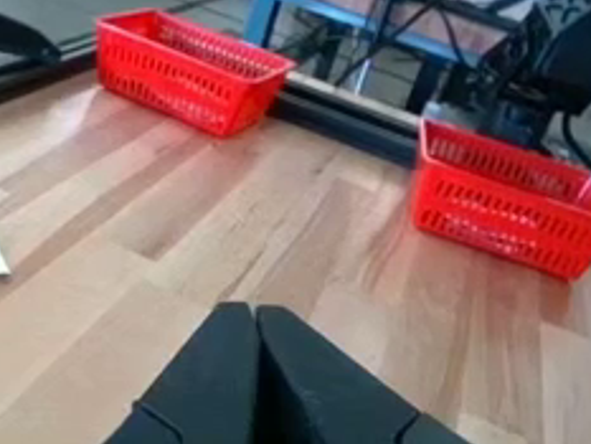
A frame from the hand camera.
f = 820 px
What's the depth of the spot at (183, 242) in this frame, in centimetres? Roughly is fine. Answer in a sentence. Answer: The camera is separated from the spot at (183, 242) by 50 centimeters.
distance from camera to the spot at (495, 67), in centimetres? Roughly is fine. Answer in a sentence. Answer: From where the picture was taken, the spot at (495, 67) is about 74 centimeters away.
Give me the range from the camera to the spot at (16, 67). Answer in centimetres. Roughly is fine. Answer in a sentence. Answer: From the lens, the spot at (16, 67) is about 64 centimeters away.
